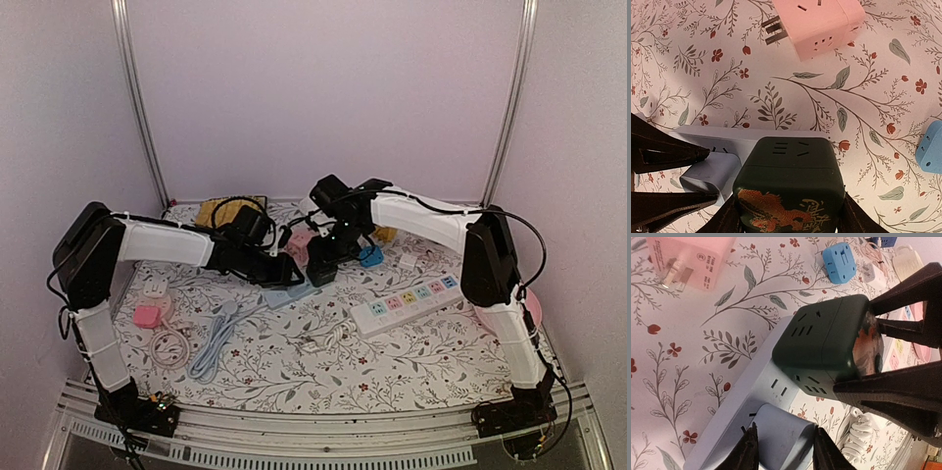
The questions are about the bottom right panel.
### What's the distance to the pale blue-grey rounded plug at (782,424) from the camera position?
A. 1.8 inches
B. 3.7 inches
B

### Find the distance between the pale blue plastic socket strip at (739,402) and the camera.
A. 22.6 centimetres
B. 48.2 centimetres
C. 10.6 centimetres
C

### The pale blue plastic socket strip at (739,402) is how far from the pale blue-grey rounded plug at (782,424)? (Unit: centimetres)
3.3 centimetres.

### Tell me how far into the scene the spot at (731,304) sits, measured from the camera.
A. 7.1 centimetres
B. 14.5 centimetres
B

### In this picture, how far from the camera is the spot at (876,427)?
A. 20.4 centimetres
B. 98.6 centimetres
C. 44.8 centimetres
A

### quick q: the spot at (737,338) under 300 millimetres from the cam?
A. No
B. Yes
B

